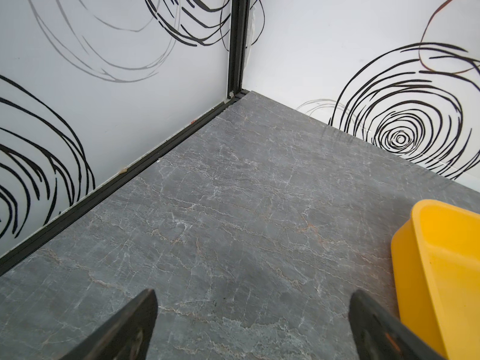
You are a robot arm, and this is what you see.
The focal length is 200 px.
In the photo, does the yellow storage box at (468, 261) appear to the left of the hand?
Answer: no
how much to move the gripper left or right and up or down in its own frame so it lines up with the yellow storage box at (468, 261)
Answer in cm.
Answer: right: 31.2 centimeters, down: 14.0 centimeters
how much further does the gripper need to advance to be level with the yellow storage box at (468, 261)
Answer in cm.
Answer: 14.9 centimeters
